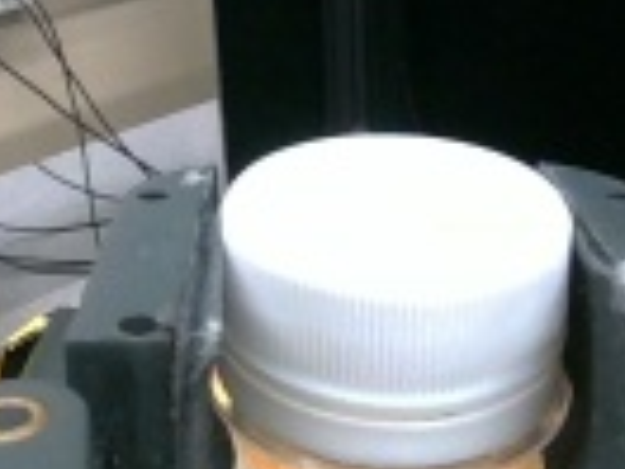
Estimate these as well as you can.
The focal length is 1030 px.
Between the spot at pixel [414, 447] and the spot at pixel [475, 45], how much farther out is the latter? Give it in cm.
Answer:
about 128.9 cm
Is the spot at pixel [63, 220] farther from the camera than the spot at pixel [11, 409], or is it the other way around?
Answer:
the spot at pixel [63, 220]
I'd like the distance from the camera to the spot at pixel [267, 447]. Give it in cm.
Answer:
about 7.9 cm
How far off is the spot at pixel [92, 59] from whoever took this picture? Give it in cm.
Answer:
about 166.6 cm
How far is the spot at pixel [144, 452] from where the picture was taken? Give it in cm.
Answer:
about 7.3 cm
